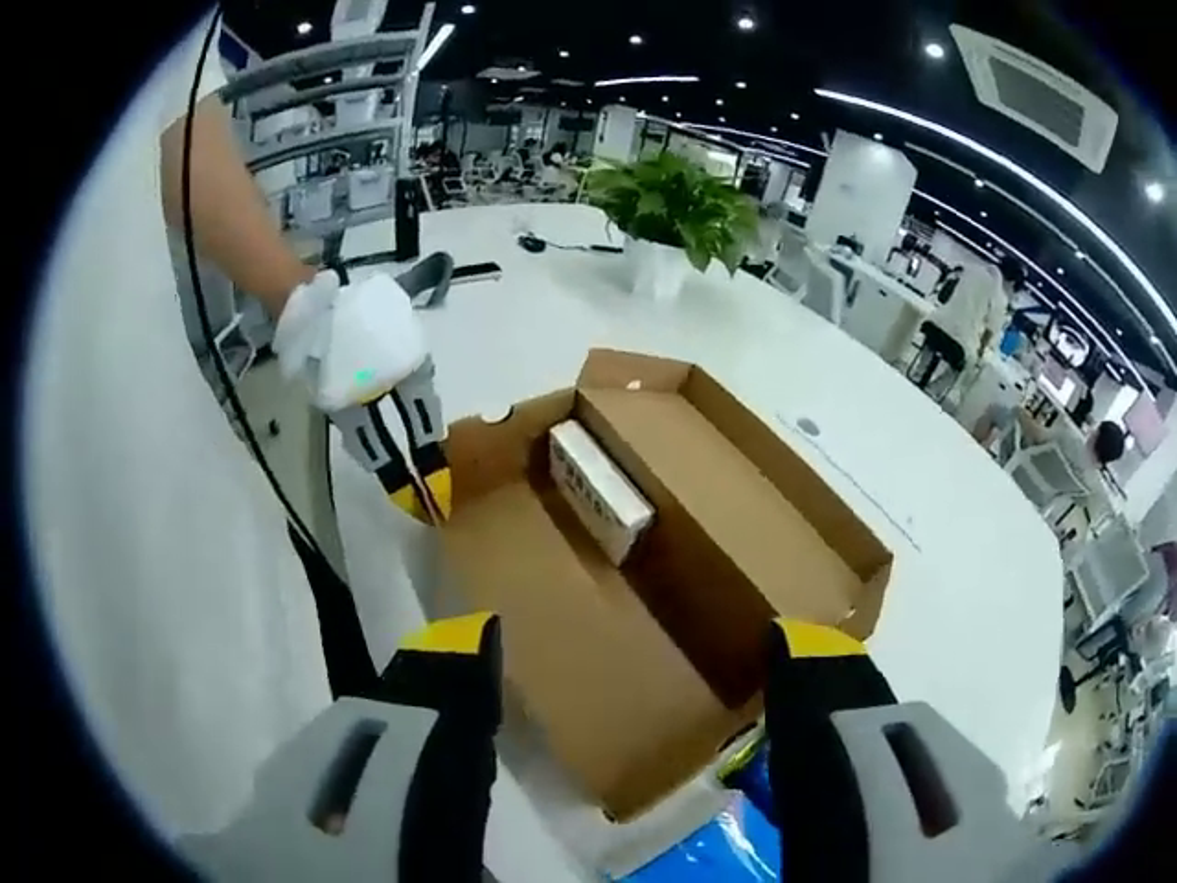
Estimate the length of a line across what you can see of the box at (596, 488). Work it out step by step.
Real size ≈ 11.6 cm
Opposite edges: (553, 429), (635, 541)
Size in pixels = √((635 − 553)² + (541 − 429)²) = 139 px
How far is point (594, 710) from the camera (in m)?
0.23
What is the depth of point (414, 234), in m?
0.73
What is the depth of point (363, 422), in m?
0.22
